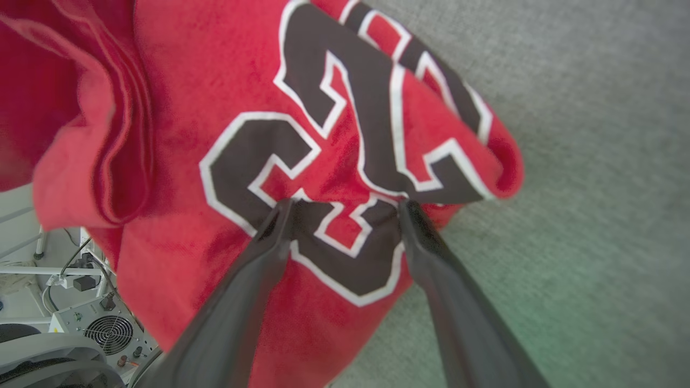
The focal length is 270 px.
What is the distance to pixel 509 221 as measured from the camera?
0.214ft

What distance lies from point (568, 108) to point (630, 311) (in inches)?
1.95

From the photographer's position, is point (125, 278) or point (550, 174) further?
point (125, 278)

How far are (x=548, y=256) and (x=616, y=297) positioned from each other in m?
0.017

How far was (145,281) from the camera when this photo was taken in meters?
0.124

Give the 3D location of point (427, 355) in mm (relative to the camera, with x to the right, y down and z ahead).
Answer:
(27, 52, 83)

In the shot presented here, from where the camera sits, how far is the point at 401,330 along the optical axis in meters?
0.085

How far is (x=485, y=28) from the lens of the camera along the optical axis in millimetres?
60

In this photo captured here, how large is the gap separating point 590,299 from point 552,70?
0.177 ft

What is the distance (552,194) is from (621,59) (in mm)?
30

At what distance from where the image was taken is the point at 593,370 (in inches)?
2.49

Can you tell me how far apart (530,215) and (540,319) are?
0.028m

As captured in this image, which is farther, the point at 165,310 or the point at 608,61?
the point at 165,310

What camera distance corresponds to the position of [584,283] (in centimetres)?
6.1

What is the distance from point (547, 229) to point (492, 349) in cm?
3.0

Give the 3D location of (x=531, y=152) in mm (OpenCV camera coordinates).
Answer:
(43, -9, 60)

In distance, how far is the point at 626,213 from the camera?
5.5cm

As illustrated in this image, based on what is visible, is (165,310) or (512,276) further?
(165,310)

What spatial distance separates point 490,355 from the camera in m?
0.054

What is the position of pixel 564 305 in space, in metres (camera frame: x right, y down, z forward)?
(0.055, 0.028, 0.063)

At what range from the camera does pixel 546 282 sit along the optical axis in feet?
0.210
